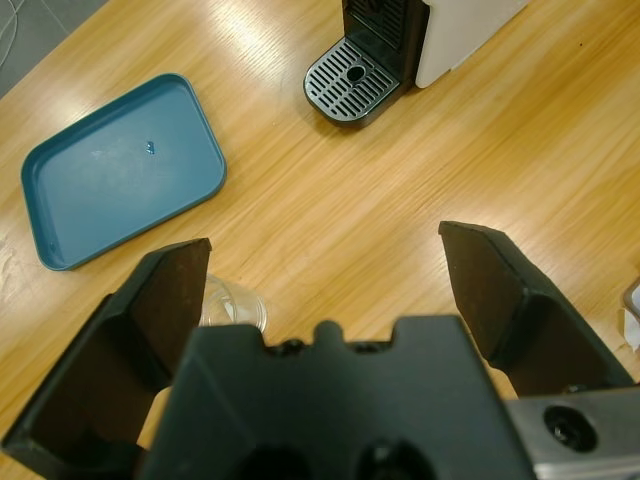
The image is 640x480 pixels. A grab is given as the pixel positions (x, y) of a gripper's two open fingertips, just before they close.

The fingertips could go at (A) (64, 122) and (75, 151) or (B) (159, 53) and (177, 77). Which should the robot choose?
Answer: A

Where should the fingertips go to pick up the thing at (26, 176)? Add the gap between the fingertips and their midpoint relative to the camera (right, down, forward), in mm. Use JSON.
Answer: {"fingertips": [[80, 113], [95, 139]], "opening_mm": 48, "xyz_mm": [-293, -163, 360]}

